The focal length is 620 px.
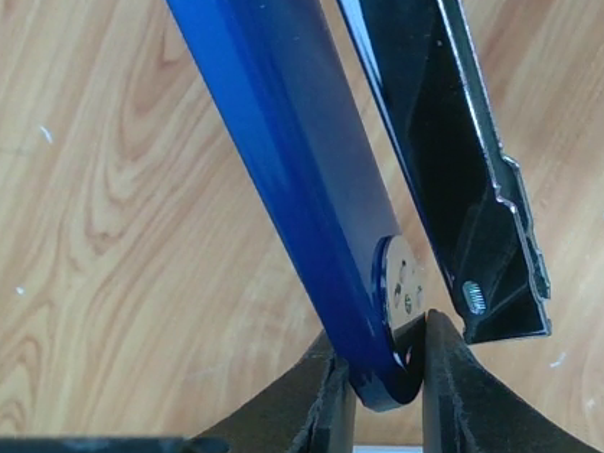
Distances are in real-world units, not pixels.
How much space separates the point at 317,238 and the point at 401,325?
0.03 meters

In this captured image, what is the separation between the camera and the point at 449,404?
0.286ft

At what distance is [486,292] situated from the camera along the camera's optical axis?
115 mm

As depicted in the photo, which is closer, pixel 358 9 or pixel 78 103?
pixel 358 9

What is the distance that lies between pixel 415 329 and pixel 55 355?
19.1 centimetres

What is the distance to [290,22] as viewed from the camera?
0.309 feet

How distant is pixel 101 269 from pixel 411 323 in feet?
0.55

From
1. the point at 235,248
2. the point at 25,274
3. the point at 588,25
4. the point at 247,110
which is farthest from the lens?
the point at 25,274

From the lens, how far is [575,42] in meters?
0.19

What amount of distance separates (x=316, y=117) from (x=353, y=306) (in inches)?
1.23

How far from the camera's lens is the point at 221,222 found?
239mm

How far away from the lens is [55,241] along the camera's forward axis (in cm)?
26.2

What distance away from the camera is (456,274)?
0.378ft

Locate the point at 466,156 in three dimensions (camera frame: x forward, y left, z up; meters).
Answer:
(0.106, -0.029, 0.012)

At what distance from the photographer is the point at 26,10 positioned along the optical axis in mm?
257

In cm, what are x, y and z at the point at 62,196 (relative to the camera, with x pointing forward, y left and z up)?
(25.9, 9.2, 1.1)

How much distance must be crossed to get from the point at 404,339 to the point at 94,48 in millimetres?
186

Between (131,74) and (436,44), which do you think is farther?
(131,74)

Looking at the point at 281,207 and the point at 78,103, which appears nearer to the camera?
the point at 281,207

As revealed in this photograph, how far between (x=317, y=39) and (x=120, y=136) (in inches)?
6.37

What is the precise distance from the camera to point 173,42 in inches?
9.40

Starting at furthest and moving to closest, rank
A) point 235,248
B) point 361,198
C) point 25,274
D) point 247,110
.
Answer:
point 25,274
point 235,248
point 361,198
point 247,110

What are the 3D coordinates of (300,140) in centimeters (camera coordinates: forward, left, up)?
(9.1, 0.0, 1.2)
